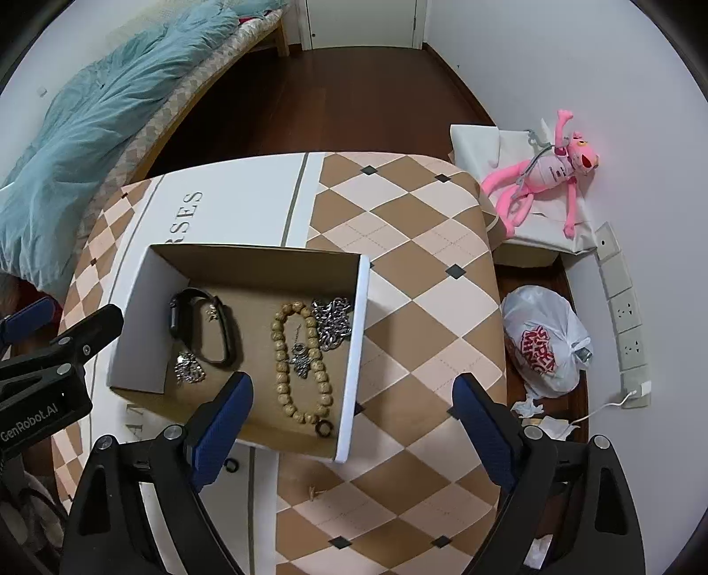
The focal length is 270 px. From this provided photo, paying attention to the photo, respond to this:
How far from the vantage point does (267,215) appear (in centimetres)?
26.3

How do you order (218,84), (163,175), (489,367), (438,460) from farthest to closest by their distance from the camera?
(218,84), (163,175), (489,367), (438,460)

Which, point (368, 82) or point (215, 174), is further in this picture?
point (368, 82)

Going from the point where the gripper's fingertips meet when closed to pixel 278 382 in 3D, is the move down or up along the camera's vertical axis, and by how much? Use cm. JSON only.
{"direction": "down", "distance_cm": 2.7}

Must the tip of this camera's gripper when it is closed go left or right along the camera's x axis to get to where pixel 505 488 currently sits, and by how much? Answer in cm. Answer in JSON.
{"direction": "right", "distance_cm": 4.3}

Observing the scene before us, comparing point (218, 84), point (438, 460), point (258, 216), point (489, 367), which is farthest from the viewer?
point (218, 84)

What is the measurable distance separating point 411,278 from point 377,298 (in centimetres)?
3.5

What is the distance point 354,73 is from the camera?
1.203 metres

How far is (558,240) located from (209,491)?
80.1 cm

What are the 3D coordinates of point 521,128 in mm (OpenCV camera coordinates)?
(614, -626, 700)

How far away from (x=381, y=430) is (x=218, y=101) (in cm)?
179.8

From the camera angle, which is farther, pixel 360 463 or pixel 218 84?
pixel 218 84

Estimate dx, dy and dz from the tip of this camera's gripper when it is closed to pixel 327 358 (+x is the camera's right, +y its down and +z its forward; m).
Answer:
(-0.020, 0.008, 0.080)

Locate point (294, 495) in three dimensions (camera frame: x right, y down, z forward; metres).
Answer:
(-0.046, 0.154, 0.173)

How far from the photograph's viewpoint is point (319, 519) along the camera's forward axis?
164 mm

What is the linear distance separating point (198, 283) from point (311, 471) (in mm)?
195

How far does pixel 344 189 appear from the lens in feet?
0.891

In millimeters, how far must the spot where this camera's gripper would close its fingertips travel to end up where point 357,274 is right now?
77

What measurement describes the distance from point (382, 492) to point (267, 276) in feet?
0.630

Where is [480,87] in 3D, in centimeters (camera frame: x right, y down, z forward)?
(60.9, -101.0, 88.8)

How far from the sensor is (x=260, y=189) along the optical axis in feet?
0.910

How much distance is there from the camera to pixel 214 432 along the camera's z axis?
7.1 centimetres

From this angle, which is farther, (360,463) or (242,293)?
(242,293)

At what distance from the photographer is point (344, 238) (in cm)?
25.0

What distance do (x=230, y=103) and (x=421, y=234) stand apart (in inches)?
61.57

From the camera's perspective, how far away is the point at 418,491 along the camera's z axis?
0.560ft

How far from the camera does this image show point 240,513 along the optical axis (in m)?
0.164
